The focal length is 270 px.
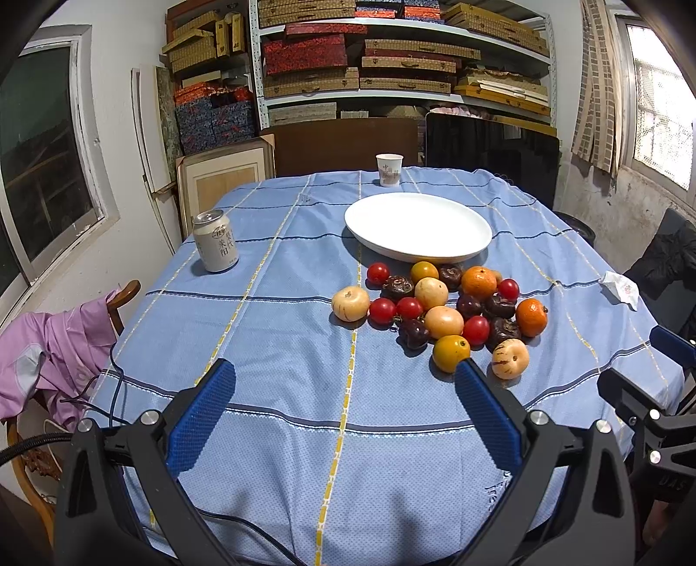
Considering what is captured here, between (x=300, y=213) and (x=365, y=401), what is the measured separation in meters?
0.45

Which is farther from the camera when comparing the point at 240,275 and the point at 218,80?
the point at 218,80

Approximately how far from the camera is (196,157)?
1317mm

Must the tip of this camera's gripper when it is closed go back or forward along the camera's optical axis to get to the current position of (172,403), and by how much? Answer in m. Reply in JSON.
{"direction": "back", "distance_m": 0.060}

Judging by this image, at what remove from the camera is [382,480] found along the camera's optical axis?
16.3 cm

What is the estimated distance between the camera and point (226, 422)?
0.665 feet

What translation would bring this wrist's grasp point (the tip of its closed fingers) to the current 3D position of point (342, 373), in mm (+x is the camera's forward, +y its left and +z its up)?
(118, 1, -48)

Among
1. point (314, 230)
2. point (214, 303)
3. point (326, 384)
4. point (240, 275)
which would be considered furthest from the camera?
point (314, 230)

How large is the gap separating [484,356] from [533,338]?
0.08 m

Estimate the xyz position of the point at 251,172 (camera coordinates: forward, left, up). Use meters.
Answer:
(1.360, 0.524, 0.652)

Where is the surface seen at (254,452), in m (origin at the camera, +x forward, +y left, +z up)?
(0.181, 0.074, -0.136)

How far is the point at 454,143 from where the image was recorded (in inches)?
49.41

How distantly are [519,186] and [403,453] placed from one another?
5.825 ft

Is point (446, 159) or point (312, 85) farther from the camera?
point (446, 159)

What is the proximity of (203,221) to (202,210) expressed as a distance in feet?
4.27

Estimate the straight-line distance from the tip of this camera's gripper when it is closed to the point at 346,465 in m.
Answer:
0.11

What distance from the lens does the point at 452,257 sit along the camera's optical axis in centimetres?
33.9

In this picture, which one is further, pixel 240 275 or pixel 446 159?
pixel 446 159

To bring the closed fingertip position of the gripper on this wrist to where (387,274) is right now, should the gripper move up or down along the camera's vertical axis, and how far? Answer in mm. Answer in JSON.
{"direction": "up", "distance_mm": 50}

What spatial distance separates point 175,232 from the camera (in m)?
1.47

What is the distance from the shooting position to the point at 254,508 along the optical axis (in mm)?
141

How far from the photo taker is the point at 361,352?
0.881 ft

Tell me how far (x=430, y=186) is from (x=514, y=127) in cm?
113.8

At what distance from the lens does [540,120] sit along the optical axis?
117.3 centimetres

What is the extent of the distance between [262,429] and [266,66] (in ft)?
5.12

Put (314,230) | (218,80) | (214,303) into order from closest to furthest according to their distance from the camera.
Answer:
(214,303) → (314,230) → (218,80)

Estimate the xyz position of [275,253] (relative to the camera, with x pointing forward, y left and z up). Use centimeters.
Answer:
(43.9, 11.6, 5.6)
